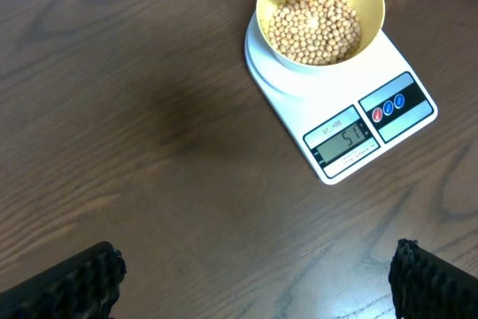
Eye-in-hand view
> Side offset from my fingertips to the bowl at (369, 29)?
Options: 11.0 cm to the right | 11.0 cm to the left
11.0 cm to the right
> Along the approach direction, how far is the display at (350, 136) past the fingertips?
Options: 22.0 cm | 72.2 cm | 12.2 cm | 39.9 cm
22.0 cm
> Would the hand remain short of the bowl at (369, 29) following a 60 cm forward move along its axis?
Options: Yes | No
No
> Tell me which way, left or right, the TCP should go for the scale at (351, 110).
Options: left | right
right
> What's the distance to the scale at (351, 110) from the camera position?
Options: 101.0 cm | 56.1 cm | 31.2 cm
31.2 cm
> To center the gripper's aim on the bowl at (369, 29), which vertical direction in the camera picture?
Options: down | up
up
> Sideways adjustment for the display at (350, 136)?
Options: 9.9 cm to the left | 9.9 cm to the right
9.9 cm to the right
